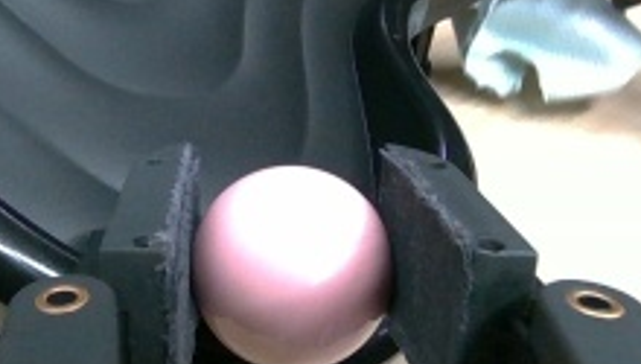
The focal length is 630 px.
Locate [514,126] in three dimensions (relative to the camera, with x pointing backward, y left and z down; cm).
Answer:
(-34.4, -9.8, -2.9)

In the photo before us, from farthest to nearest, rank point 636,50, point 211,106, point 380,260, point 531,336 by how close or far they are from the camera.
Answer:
point 636,50 > point 211,106 > point 380,260 > point 531,336

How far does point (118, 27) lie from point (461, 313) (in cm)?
12.9

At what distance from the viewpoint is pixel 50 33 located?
0.155 m

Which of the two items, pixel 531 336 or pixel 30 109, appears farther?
pixel 30 109

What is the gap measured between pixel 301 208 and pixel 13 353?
0.044 m

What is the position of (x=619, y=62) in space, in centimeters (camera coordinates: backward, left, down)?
(-32.9, -14.4, -5.9)

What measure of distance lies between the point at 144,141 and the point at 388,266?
0.262ft

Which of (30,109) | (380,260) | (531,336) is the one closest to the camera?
(531,336)

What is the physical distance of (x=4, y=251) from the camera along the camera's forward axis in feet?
0.303

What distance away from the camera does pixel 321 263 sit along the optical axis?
88 millimetres

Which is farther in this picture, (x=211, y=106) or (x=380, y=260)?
(x=211, y=106)

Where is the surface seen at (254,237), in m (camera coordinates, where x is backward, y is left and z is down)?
(-0.088, 0.009, 0.008)

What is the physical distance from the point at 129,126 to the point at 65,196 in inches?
1.40

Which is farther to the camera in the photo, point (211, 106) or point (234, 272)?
point (211, 106)

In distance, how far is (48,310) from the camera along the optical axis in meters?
0.065

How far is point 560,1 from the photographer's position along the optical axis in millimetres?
321

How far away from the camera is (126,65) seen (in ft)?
0.534

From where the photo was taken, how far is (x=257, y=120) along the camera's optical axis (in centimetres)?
17.3

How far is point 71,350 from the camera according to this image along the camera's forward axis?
6.0cm

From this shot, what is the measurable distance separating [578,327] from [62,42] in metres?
0.137

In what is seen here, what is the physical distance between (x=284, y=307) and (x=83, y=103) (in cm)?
9.0

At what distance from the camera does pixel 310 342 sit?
0.290ft
